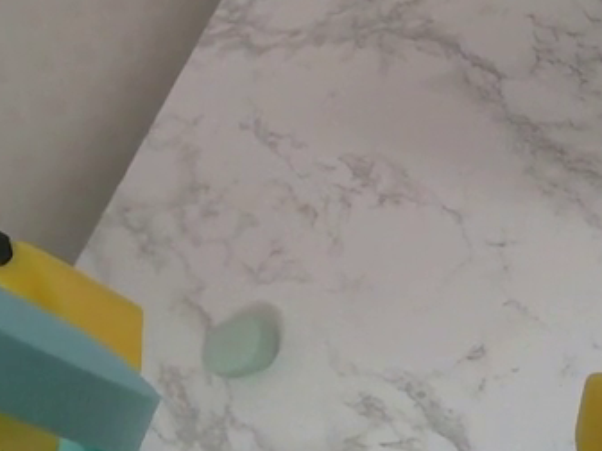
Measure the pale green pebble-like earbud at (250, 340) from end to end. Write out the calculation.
Physical span ≈ 6.2 cm
Opposite edges: (204, 364), (278, 327)
Span in the image = √((278 - 204)² + (364 - 327)²) = 83 px
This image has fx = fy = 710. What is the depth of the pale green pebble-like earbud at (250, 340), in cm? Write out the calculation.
Depth = focal length · physical span / span in the image = 710 · 6.2 / 83 = 53.0 cm
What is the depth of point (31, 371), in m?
0.078
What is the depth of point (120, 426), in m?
0.086
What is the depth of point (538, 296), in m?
0.429
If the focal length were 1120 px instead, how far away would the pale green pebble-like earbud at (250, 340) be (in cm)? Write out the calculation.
Depth = focal length · physical span / span in the image = 1120 · 6.2 / 83 = 83.7 cm
